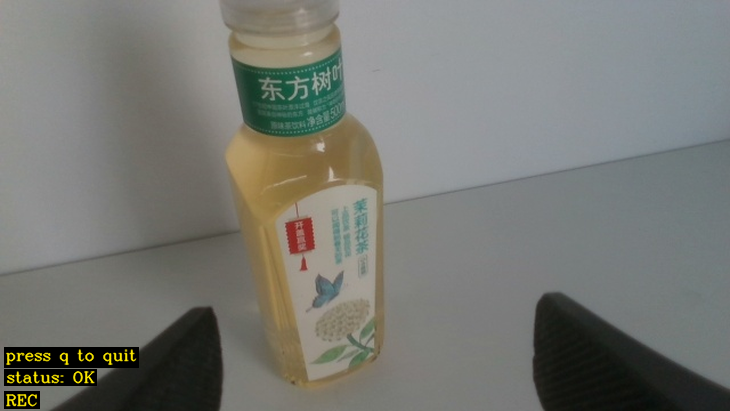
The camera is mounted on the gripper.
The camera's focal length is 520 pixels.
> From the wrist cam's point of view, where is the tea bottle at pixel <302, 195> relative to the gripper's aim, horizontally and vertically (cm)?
left: 2.7, up: 0.6
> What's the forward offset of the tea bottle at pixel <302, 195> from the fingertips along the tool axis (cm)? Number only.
8.4
